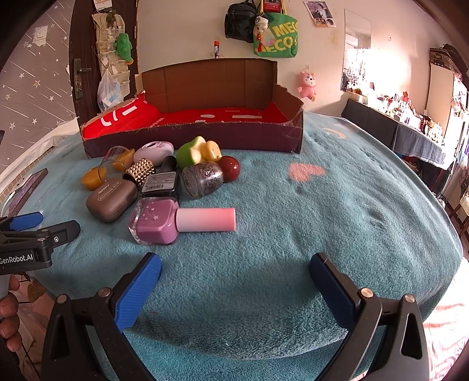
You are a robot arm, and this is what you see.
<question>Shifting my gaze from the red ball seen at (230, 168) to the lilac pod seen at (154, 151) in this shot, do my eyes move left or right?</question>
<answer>left</answer>
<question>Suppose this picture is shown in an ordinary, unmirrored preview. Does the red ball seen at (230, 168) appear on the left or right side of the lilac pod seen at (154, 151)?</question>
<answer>right</answer>
